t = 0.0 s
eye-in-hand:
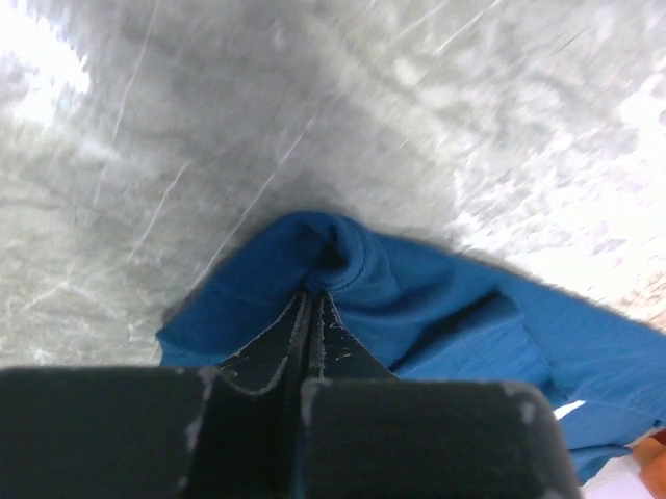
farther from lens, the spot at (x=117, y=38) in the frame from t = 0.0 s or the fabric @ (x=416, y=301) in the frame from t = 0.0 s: fabric @ (x=416, y=301) in the frame from t = 0.0 s
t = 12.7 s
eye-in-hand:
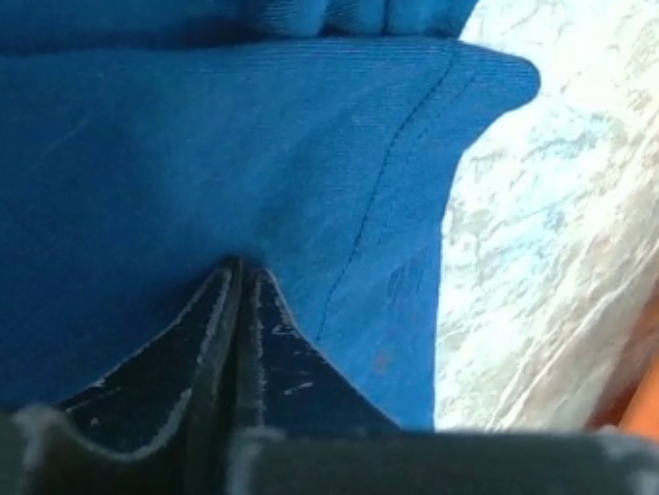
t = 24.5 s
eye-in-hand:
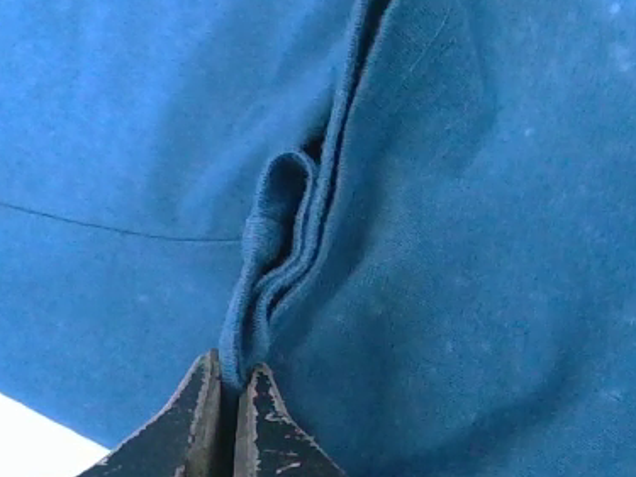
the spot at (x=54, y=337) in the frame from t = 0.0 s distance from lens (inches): 5.3
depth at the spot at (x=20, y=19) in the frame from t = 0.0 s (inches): 3.1
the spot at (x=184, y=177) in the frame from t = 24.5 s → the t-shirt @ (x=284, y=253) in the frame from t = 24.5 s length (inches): 2.2
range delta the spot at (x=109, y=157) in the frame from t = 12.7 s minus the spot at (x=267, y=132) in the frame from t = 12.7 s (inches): -0.8
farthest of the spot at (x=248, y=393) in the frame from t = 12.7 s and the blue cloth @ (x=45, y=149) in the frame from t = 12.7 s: blue cloth @ (x=45, y=149) in the frame from t = 12.7 s
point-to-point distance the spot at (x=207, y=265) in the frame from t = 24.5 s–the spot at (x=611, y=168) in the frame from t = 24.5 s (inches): 4.4
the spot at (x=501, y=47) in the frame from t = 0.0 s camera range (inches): 4.5
